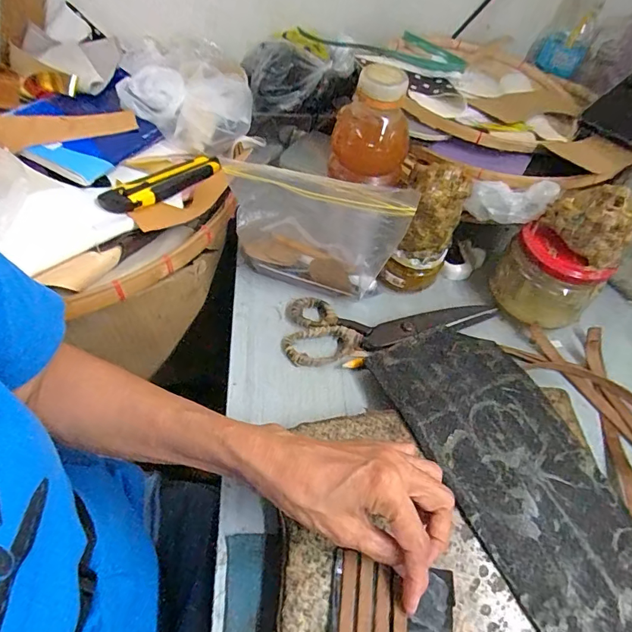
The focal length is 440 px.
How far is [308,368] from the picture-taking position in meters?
0.419

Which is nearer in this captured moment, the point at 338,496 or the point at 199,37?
the point at 338,496

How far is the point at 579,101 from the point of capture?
1.759 feet

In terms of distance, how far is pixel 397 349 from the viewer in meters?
0.422

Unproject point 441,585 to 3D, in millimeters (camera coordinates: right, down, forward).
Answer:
(84, 180, 295)

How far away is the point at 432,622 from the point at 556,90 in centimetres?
59.6

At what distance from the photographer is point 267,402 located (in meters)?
0.397

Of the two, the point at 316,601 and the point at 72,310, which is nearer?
the point at 316,601

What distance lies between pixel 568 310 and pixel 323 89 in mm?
396

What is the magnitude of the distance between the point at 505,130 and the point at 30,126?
20.22 inches

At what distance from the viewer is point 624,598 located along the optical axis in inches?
11.67

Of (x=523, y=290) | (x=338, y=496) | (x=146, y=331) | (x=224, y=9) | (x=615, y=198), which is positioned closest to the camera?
(x=338, y=496)

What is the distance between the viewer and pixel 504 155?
0.466 m

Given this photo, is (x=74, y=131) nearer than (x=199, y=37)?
Yes

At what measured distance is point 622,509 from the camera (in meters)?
0.332

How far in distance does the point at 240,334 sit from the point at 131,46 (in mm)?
426

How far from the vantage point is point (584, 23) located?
56.9cm

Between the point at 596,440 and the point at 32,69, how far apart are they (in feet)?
2.388

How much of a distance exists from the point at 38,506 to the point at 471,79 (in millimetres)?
564

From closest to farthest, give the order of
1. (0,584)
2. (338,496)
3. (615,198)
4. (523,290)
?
1. (0,584)
2. (338,496)
3. (615,198)
4. (523,290)

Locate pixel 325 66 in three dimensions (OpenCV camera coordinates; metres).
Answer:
(0.012, -0.315, 0.557)

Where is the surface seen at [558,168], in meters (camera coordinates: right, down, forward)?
(0.241, -0.146, 0.439)

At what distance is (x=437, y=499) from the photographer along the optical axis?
11.51 inches
